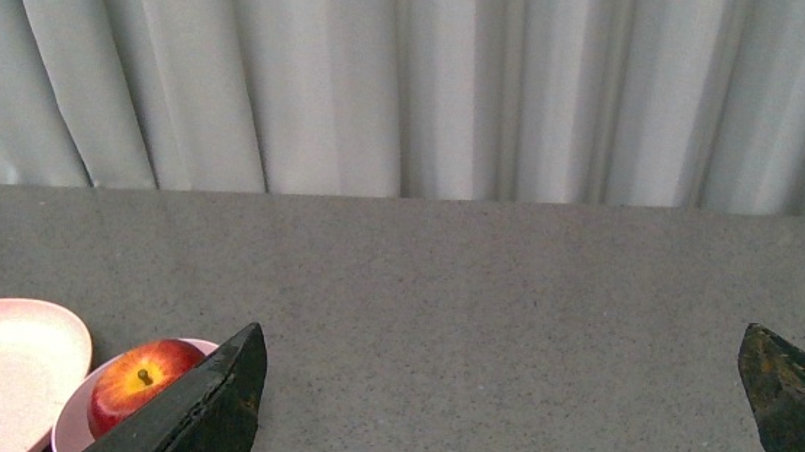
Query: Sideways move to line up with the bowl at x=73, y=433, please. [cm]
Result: 26 centimetres to the left.
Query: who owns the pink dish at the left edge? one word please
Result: unknown
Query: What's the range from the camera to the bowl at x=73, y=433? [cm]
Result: 39 centimetres.
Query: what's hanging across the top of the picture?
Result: a light grey curtain
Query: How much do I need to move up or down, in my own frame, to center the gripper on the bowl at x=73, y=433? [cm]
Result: 26 centimetres down.
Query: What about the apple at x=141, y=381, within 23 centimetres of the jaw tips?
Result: No.
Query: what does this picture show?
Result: a dark grey surface in front of a pale curtain, with a red and yellow apple in a pink bowl and another pink dish at the lower left, and dark gripper fingers at the bottom corners.
